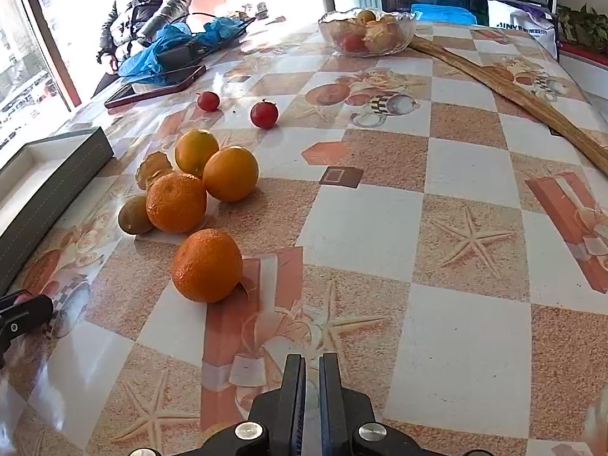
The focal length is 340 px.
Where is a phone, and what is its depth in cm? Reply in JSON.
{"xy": [172, 82], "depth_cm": 38.7}
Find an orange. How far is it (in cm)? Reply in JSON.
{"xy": [206, 270], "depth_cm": 14.5}
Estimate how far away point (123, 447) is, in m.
0.12
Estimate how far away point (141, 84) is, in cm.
41.5
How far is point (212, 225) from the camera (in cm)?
20.0
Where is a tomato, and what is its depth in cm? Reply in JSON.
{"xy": [265, 112], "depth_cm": 24.9}
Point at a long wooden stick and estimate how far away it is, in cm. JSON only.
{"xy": [432, 49], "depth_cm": 33.4}
